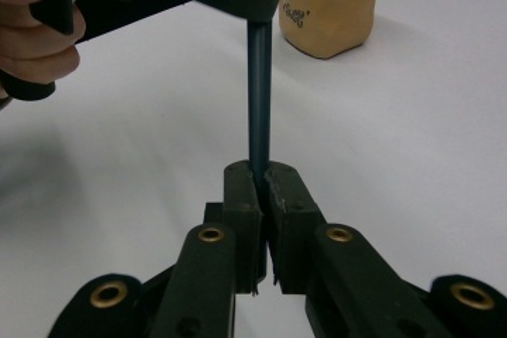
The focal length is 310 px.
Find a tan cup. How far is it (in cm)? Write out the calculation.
Pixel: (326, 26)
Opposite edges: (280, 29), (371, 29)
Span in pixels = 371 − 280 = 91 px
Physical span ≈ 7.6 cm
Distance from the camera = focal length × physical span ÷ span in pixels = 310 × 7.6 ÷ 91 = 25.9 cm
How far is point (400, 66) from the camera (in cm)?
23.9
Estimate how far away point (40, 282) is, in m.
0.165
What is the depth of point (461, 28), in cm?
26.1
